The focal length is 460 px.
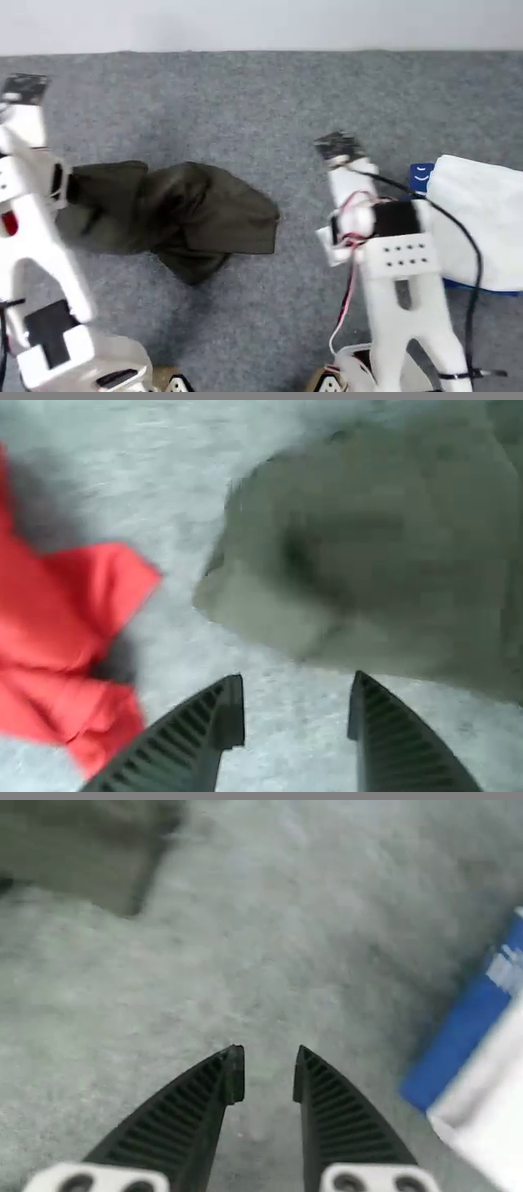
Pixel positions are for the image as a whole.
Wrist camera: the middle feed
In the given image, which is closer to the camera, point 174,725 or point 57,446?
point 174,725

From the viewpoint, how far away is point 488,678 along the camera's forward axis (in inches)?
8.44

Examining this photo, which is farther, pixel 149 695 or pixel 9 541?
pixel 149 695

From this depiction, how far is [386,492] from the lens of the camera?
0.213 metres

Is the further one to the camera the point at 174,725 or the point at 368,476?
the point at 368,476

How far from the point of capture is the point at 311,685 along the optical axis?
24.9cm

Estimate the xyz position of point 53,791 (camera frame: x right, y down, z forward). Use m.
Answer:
(-0.126, 0.118, 0.280)

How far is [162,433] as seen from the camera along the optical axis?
24.1cm

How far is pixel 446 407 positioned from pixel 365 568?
0.281 feet

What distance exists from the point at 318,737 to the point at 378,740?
0.519ft

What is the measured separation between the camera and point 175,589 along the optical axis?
252 millimetres

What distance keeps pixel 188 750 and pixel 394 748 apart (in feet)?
0.145

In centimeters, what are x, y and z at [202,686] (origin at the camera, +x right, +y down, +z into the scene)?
(-3.3, 5.0, 25.8)

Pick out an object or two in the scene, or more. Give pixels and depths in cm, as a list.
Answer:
- crumpled bright red shirt (26, 641): 20.3 cm

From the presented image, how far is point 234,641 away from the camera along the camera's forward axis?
0.251 metres

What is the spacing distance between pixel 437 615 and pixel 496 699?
58 millimetres

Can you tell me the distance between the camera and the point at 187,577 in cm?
25.0

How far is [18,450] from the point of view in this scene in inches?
9.97
